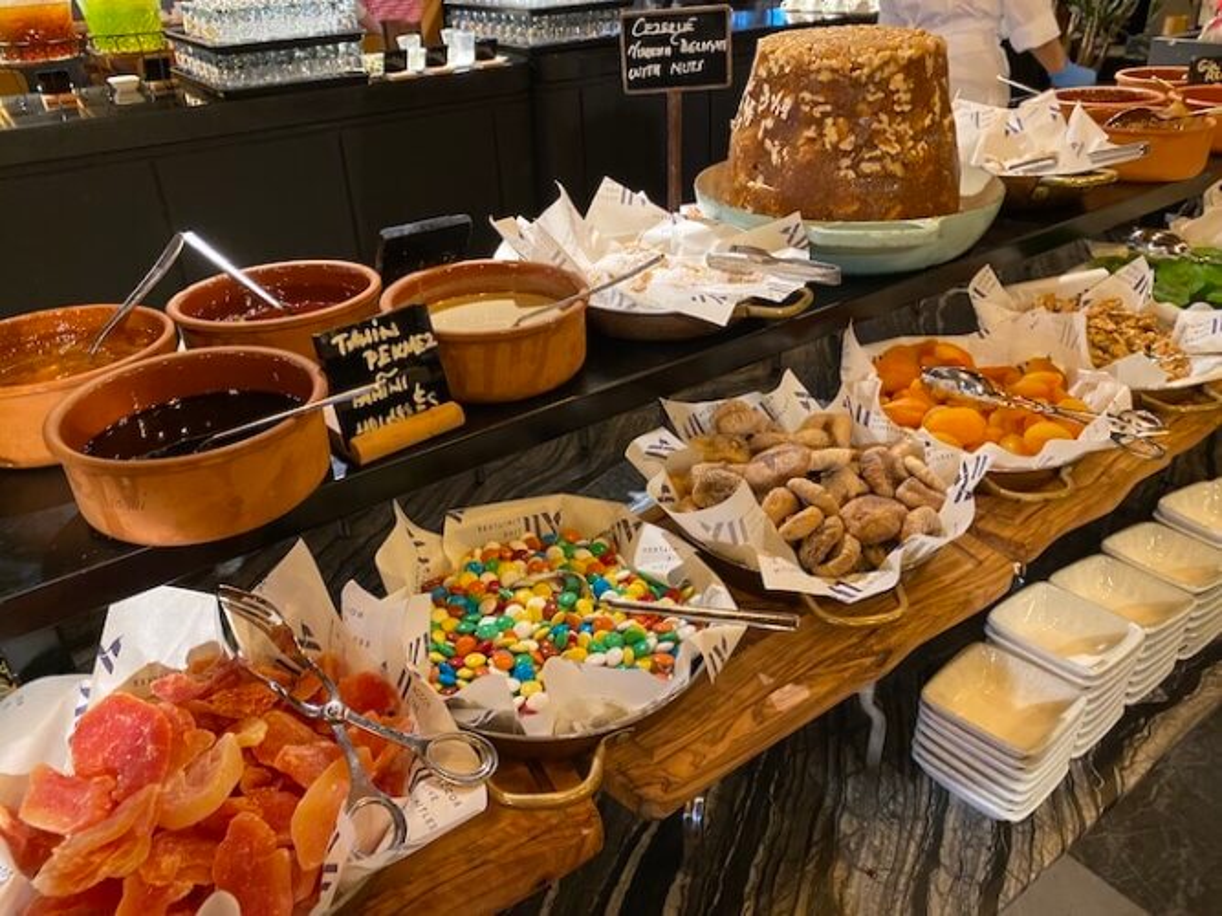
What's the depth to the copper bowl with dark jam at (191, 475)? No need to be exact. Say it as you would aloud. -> Ninety-six centimetres
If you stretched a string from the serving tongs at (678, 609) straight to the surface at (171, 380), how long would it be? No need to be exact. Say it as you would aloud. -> Forty-five centimetres
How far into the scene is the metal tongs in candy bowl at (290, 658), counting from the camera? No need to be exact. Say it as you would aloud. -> One hundred ten centimetres
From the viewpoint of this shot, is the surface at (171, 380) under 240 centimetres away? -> Yes
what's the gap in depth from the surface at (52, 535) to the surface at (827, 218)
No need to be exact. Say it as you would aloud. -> Thirty-five centimetres
